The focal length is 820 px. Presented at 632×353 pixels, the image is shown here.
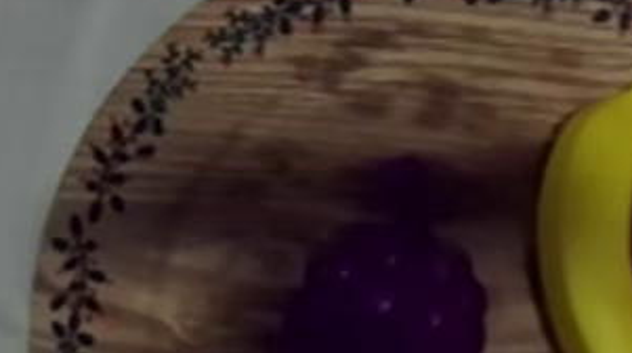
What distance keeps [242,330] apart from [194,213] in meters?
0.047

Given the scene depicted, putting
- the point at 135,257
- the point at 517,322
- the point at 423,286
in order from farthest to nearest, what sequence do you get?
the point at 135,257
the point at 517,322
the point at 423,286

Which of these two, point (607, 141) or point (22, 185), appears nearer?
point (607, 141)

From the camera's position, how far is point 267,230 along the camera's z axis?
0.987 ft

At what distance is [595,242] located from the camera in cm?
24.7

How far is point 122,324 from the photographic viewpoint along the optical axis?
0.979ft

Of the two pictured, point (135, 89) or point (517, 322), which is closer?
point (517, 322)

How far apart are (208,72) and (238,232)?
0.062 metres

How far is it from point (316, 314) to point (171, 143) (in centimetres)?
9.8

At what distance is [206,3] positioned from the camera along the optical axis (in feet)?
1.031

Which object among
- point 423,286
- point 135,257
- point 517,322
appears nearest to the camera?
point 423,286

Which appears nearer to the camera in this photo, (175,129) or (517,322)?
(517,322)

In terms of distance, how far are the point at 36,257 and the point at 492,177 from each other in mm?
182

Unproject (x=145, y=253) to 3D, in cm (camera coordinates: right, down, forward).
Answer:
(-6.4, 2.8, 30.3)

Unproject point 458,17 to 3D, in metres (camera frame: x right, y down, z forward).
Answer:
(0.053, -0.060, 0.299)

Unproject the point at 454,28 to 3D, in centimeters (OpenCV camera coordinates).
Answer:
(5.1, -5.5, 29.9)

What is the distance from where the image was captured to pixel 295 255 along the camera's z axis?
0.977ft

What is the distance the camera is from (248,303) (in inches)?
11.68

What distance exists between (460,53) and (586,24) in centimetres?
4.9

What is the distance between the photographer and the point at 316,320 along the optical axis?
0.811ft

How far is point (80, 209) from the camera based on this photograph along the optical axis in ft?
1.010

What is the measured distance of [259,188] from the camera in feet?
0.996

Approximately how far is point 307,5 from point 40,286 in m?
0.149
